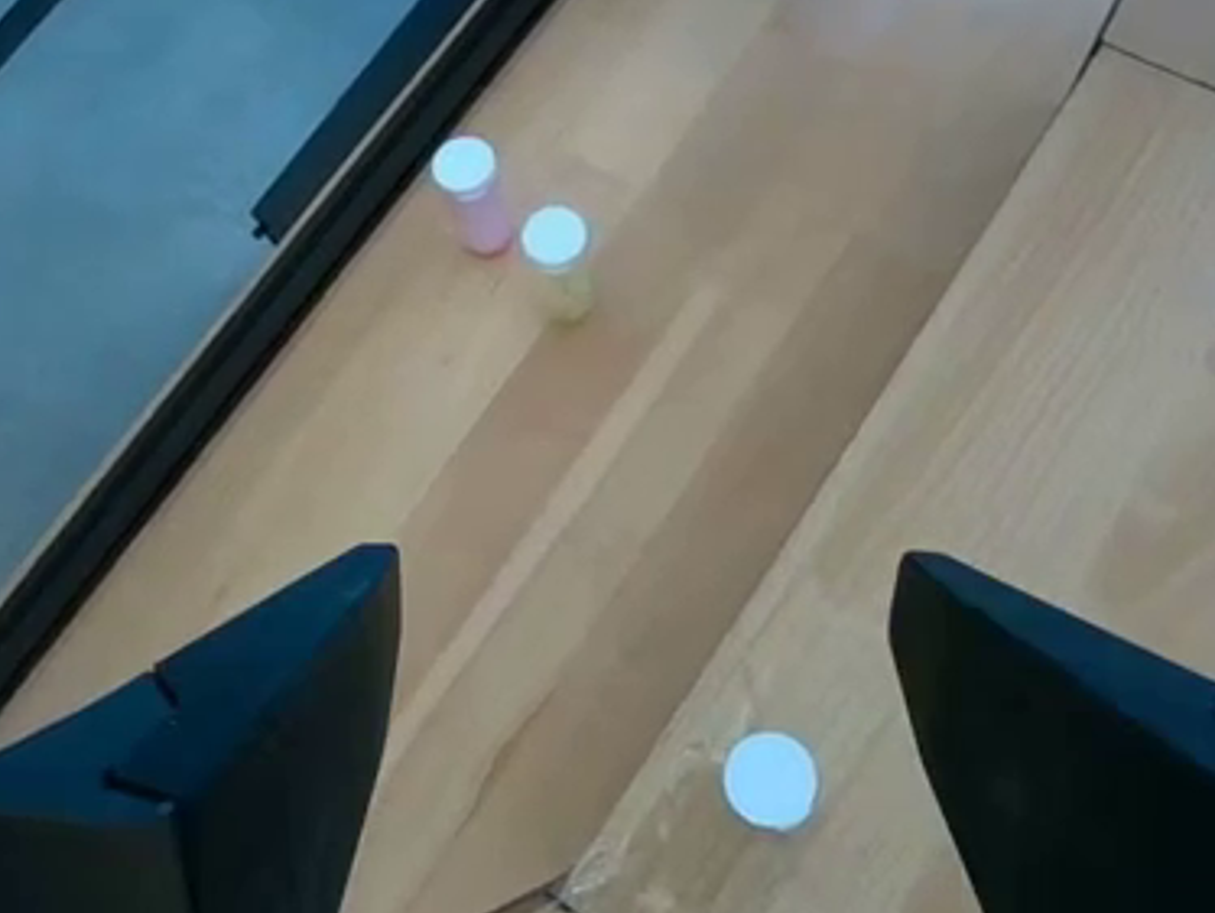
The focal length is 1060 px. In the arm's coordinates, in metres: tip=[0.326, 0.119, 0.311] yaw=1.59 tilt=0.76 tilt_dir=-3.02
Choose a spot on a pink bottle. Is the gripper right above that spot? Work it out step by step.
Pink bottle: pixel (475, 196)
Where the gripper would land: (668, 795)
Gap right in the image ≈ -0.070 m
Gap up in the image ≈ 0.237 m
Image right, in the arm's axes = (cos(yaw), sin(yaw)) = (cos(1.59), sin(1.59)) = (-0.019, 1.000)
Image up, in the arm's axes = (-sin(yaw), cos(yaw)) = (-1.000, -0.019)
Move = gap right × image right + gap up × image up = -0.070 × (-0.019, 1.000) + 0.237 × (-1.000, -0.019) = (-0.236, -0.075) m
Target = tip + move = (0.326, 0.119) + (-0.236, -0.075) = (0.090, 0.044) m
Length of the move = √((-0.236)² + (-0.075)²) = 0.248 m
Lined up (within 0.02 m)? 0.248 ≥ 0.02, so no
